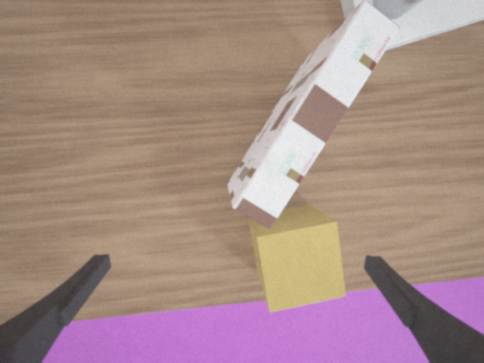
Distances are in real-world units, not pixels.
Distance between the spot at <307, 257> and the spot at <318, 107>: 8 centimetres
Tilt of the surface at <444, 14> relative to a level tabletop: 0 deg
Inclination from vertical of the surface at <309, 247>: 90 deg
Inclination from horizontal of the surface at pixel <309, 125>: 0 deg
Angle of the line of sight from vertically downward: 9 deg
